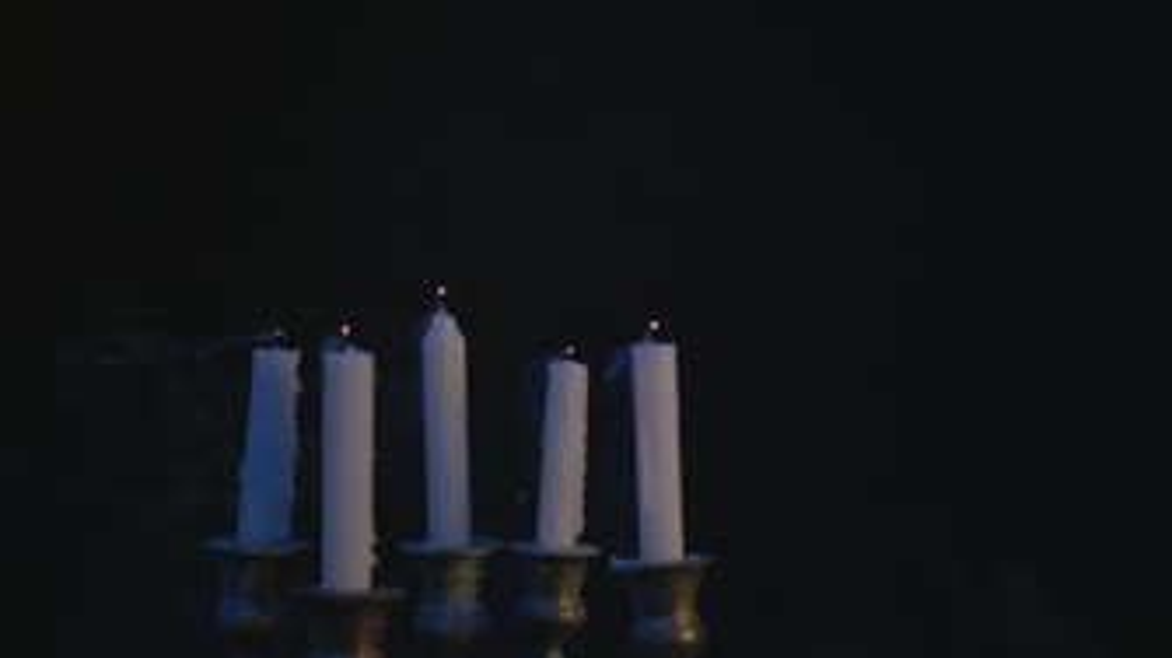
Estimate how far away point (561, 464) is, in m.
2.253
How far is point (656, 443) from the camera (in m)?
2.258
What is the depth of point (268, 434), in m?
2.255
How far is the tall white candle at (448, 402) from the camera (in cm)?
224.0
